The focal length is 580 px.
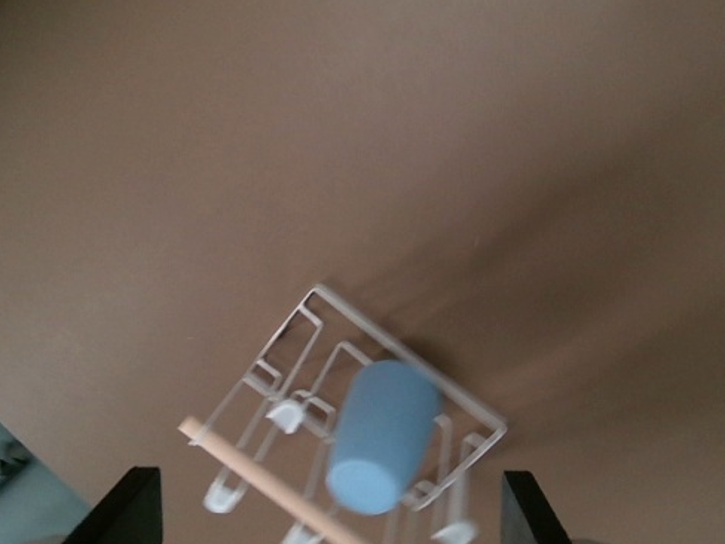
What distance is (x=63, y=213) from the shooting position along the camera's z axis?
1.827 feet

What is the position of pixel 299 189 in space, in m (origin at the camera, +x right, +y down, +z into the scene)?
(-0.055, -0.072, 0.502)

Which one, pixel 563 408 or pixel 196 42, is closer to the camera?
pixel 196 42

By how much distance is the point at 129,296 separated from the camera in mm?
577

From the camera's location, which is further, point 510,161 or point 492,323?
point 492,323

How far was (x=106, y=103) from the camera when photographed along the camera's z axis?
507 mm

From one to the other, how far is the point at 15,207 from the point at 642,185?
57.3cm

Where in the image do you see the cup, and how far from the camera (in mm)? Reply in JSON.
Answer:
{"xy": [379, 436], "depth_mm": 430}

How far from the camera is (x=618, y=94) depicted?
0.426 meters

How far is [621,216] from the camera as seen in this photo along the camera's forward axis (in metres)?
0.457

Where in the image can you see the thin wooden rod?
(280, 500)

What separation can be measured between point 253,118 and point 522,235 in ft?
0.810

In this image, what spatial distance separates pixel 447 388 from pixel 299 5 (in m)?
0.358

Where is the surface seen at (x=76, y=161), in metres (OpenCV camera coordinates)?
(-0.265, -0.103, 0.534)

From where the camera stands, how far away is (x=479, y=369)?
0.532 metres

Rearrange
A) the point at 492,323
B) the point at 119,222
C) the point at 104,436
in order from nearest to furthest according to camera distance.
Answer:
the point at 492,323 < the point at 119,222 < the point at 104,436

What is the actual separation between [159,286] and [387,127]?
0.273 meters

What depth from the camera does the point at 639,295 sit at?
1.568ft

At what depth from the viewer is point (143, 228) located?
546 mm
